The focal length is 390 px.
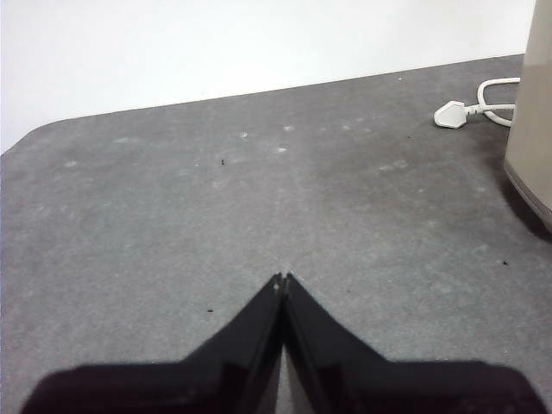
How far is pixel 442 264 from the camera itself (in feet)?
0.962

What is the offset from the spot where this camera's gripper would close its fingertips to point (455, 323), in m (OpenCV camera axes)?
(0.110, 0.046, 0.116)

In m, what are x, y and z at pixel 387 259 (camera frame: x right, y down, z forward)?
(0.082, 0.040, 0.304)

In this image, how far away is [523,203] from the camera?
345mm

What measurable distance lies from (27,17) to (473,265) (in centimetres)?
70.4

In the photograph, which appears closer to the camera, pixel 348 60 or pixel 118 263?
pixel 118 263

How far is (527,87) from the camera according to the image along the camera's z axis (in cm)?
30.8

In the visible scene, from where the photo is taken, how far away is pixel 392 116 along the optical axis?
542 millimetres

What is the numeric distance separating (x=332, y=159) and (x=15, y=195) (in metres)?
0.377

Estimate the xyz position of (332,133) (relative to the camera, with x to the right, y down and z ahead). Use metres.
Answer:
(0.066, -0.098, 0.518)

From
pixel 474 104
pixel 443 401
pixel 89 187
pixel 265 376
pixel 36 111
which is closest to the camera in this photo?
pixel 443 401

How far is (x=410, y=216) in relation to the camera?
347 millimetres

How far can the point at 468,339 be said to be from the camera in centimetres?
23.8

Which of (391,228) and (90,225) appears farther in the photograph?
(90,225)

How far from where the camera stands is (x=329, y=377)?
62 mm

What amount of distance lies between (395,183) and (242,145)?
0.214 metres

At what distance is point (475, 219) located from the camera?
13.16 inches

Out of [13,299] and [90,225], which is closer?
[13,299]

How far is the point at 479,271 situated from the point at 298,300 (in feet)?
0.732

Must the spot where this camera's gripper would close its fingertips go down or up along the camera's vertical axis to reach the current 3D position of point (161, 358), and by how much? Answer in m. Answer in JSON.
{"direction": "down", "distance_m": 0.069}

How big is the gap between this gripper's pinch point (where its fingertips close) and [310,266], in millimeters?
177

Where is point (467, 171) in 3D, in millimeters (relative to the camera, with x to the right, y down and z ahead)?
(188, -37, 400)

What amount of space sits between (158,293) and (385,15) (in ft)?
1.934

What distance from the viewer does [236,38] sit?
2.131 ft

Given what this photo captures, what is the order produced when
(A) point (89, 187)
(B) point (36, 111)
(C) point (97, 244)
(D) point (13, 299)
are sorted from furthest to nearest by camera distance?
(B) point (36, 111) > (A) point (89, 187) > (C) point (97, 244) > (D) point (13, 299)

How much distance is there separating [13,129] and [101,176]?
1.093ft

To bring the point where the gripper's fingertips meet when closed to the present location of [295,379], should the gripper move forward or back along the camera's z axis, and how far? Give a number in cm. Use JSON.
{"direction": "back", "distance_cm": 3.0}
